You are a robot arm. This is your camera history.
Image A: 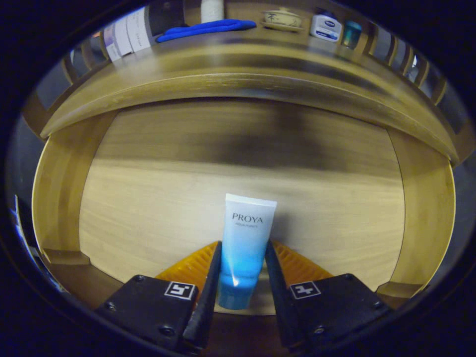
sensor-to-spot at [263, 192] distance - 14.8 cm
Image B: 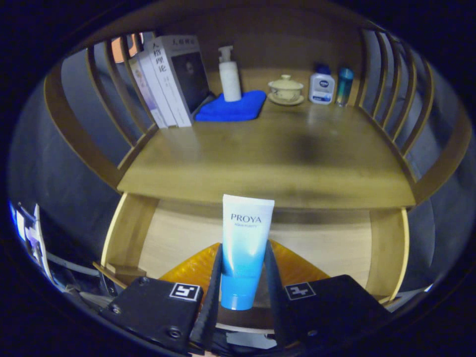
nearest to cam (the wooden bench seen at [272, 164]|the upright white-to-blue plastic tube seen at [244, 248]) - The upright white-to-blue plastic tube
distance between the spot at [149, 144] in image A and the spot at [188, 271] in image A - 17.0 cm
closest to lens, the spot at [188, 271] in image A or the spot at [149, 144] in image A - The spot at [188, 271] in image A
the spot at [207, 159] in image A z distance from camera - 16.3 cm
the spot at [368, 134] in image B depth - 24.1 cm
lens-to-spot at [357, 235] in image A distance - 12.5 cm
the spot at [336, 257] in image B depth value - 20.9 cm
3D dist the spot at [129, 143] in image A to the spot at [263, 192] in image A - 19.1 cm
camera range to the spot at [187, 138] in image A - 17.3 cm
